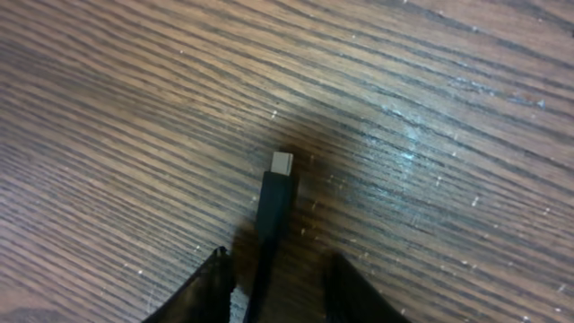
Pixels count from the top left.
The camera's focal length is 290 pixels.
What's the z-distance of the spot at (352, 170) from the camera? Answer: 9.7 centimeters
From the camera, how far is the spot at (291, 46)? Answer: 10.2 centimeters
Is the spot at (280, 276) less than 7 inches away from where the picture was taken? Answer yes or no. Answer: yes
